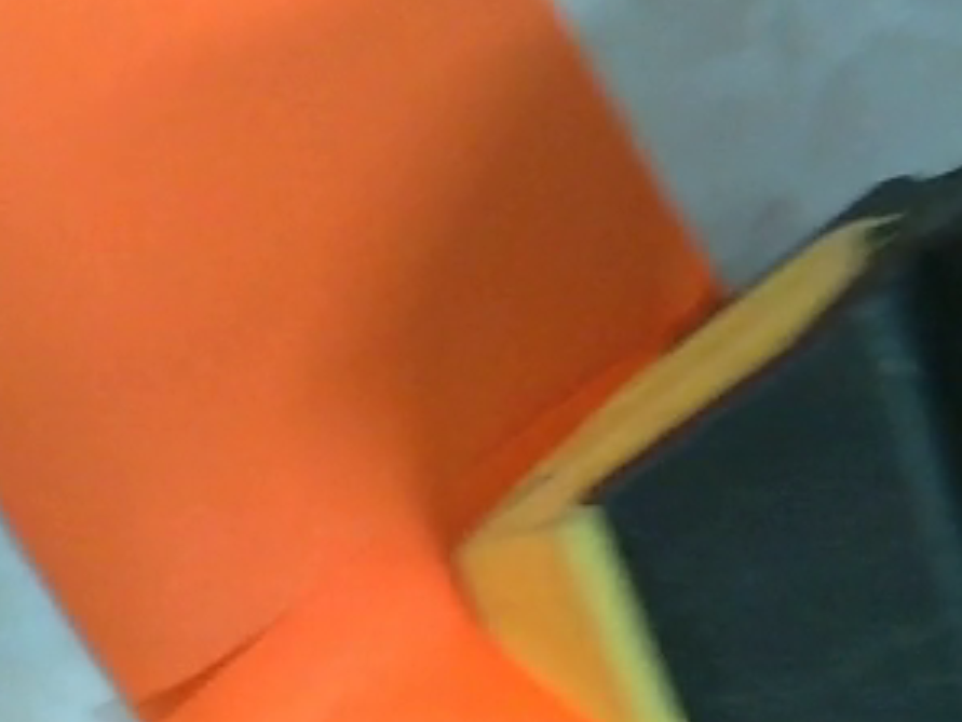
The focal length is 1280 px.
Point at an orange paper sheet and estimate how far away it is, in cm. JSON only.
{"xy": [150, 63], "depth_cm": 15.9}
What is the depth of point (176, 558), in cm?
15.6
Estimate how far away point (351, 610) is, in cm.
16.2
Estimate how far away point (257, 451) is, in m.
0.160
